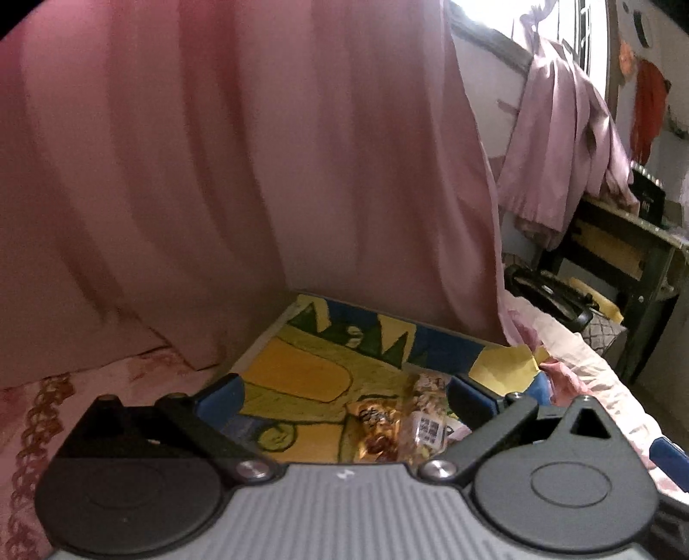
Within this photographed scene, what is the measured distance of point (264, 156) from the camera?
320 mm

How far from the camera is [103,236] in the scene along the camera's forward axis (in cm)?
29.5

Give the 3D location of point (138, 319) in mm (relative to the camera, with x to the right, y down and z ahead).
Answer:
(-283, 27, 370)

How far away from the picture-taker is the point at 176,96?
0.938 ft

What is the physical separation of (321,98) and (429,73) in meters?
0.128

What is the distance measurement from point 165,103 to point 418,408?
443 mm

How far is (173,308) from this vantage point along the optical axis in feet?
1.269

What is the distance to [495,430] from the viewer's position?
7.4cm

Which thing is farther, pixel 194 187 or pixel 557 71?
pixel 557 71

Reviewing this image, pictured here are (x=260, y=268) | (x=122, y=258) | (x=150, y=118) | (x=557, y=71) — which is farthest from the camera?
(x=557, y=71)

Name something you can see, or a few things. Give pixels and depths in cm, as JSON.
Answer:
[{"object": "nut bar", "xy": [424, 413], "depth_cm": 28.8}, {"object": "painted tray", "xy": [301, 370], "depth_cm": 37.3}]

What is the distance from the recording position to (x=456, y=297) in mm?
425

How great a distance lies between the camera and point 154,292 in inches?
14.38

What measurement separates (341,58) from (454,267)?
30.3 centimetres

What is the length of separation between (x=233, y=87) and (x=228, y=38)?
0.221 ft

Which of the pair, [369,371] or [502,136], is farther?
[502,136]

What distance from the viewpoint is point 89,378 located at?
27.0 cm

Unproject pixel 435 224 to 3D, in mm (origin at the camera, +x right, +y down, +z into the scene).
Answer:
(110, -94, 379)
